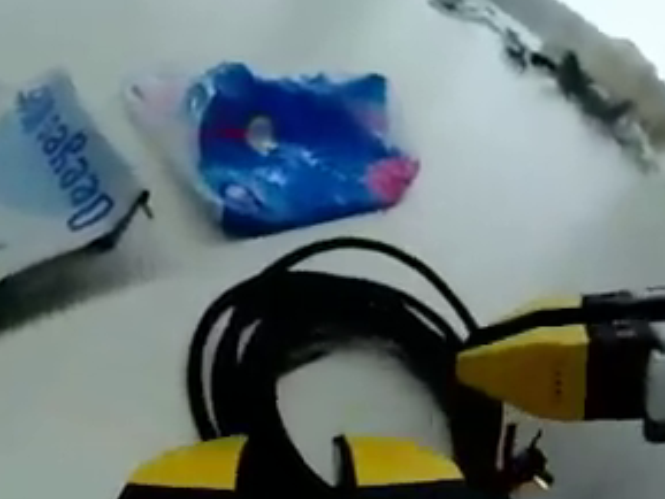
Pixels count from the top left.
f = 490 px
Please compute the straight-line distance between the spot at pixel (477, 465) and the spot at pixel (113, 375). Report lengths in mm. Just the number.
124
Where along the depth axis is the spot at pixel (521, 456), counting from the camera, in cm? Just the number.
16.1
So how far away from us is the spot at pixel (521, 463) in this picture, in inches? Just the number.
6.2
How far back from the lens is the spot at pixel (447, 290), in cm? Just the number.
18.8
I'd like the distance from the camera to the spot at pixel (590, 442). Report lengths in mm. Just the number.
202
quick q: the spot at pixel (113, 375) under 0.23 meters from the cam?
Yes.
